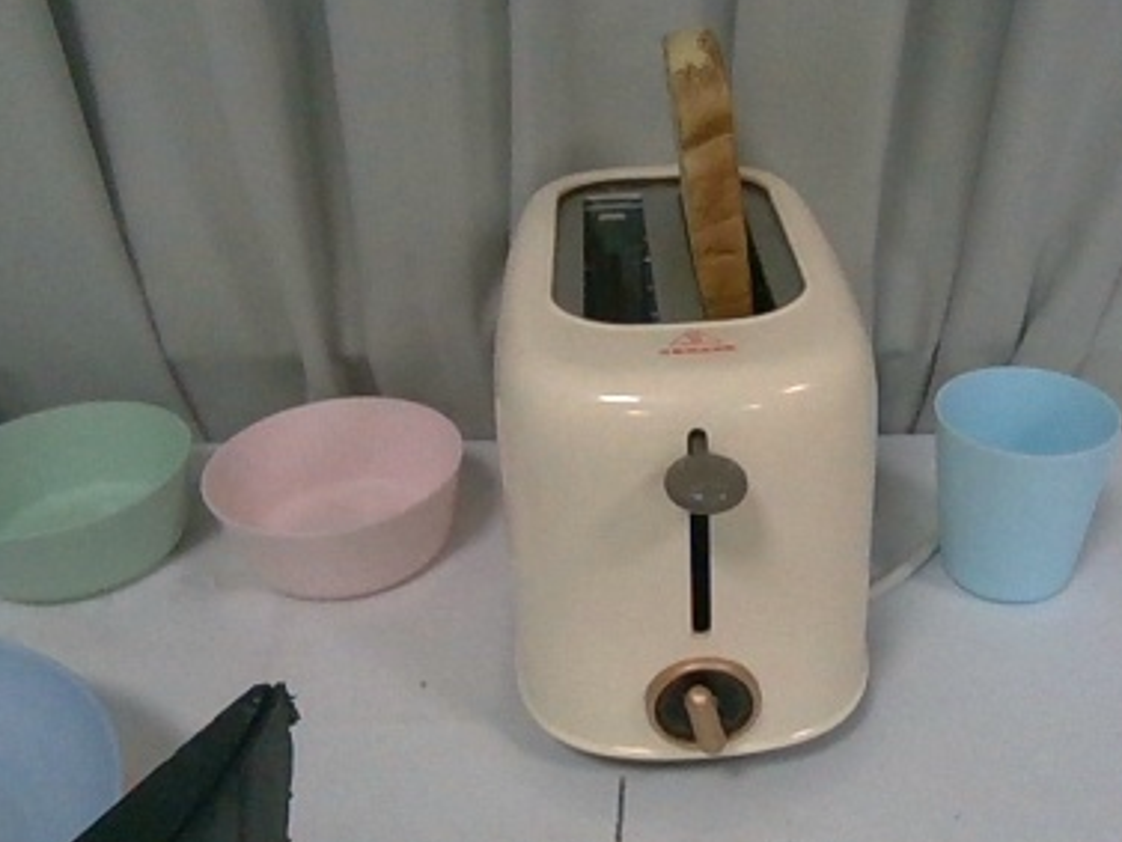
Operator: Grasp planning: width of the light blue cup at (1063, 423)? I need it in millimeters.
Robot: around 65 mm
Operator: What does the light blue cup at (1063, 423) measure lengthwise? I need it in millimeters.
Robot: around 103 mm
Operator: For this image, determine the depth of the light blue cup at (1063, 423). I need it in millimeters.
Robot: around 514 mm
